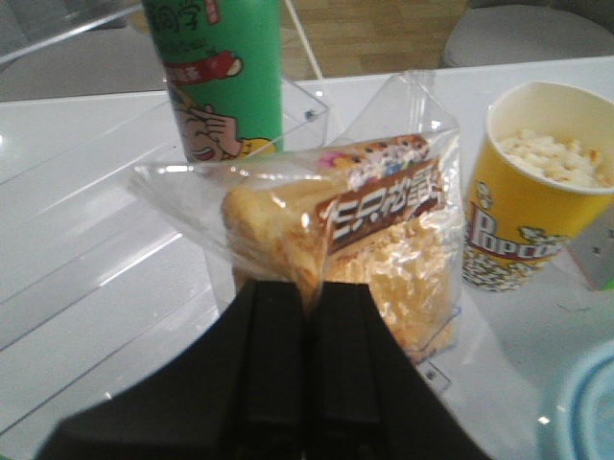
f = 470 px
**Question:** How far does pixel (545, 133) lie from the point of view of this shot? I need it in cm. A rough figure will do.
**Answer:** It's 41 cm away.

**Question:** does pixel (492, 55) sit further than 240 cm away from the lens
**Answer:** No.

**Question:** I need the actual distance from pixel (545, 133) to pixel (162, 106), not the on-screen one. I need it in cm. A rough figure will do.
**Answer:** The distance is about 47 cm.

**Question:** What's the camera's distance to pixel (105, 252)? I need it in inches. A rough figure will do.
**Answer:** 19 in, roughly.

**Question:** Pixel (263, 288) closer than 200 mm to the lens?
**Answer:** Yes.

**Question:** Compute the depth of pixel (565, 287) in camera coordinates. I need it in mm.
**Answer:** 470 mm from the camera.

